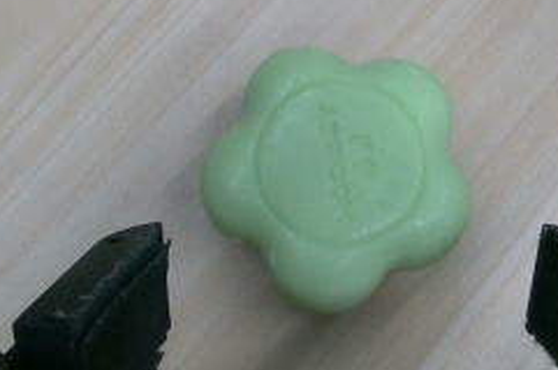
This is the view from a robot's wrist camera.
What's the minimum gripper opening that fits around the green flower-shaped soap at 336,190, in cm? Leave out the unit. 6.1
